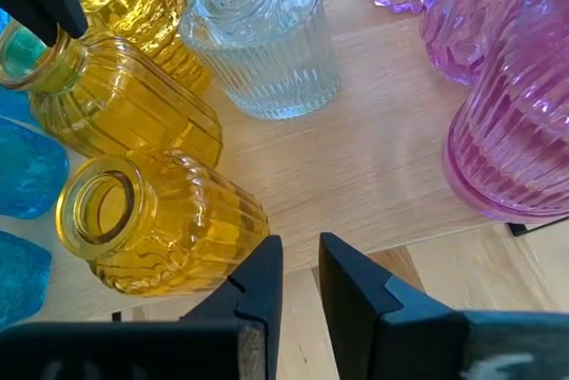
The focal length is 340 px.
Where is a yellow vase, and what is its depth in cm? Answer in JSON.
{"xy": [162, 225], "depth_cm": 11.8}
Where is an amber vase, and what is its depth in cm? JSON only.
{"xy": [144, 20], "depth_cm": 17.0}
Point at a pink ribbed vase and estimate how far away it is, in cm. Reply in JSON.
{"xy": [521, 141], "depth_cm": 10.4}
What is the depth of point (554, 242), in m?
0.272
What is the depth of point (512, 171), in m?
0.119
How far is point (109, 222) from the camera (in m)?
0.116
